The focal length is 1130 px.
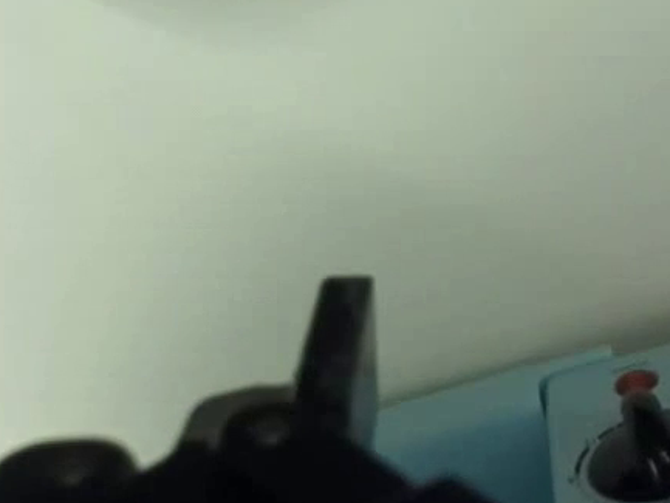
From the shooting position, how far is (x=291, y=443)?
11.6 centimetres

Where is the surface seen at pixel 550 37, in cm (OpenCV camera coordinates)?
(6.6, -6.6, 34.2)

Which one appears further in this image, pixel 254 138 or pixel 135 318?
pixel 135 318

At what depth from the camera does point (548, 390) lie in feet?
1.159

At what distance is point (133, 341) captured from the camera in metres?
0.399

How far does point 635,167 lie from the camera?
35.4 cm

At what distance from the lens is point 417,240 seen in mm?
372

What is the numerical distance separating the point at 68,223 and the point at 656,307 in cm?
19.6

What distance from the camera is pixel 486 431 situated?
0.350 metres

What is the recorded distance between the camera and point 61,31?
36.2 cm

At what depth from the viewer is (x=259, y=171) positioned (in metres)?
0.370

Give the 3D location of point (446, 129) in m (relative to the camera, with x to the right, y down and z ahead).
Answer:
(0.036, -0.039, 0.357)

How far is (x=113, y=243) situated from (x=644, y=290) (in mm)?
176

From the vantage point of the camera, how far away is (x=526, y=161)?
0.357 metres

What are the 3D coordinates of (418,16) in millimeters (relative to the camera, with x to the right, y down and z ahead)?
(26, -72, 345)

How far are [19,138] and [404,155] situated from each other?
0.124 metres

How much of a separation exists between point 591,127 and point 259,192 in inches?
4.31

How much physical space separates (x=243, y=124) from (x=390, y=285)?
7.2cm
